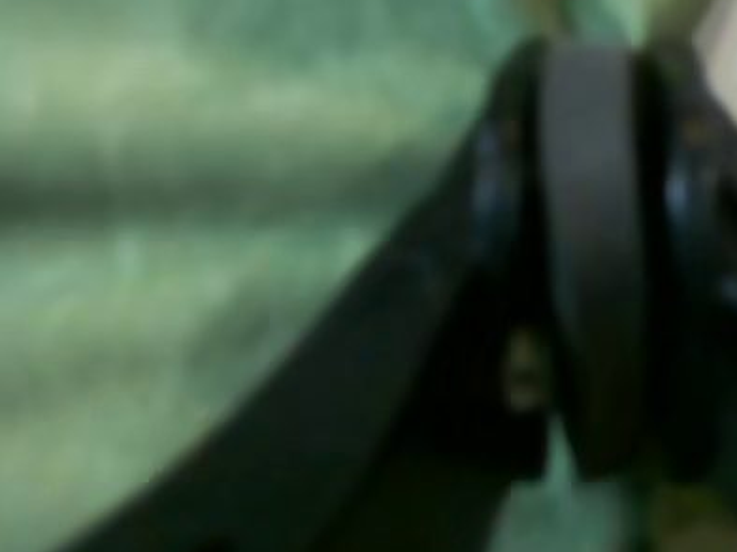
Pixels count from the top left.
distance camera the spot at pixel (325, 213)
11.8 centimetres.
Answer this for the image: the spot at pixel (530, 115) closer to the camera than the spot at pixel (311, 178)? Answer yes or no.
Yes.
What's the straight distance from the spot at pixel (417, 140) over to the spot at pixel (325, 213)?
1.3 centimetres.
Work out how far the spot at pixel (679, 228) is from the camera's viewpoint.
9.0 centimetres.
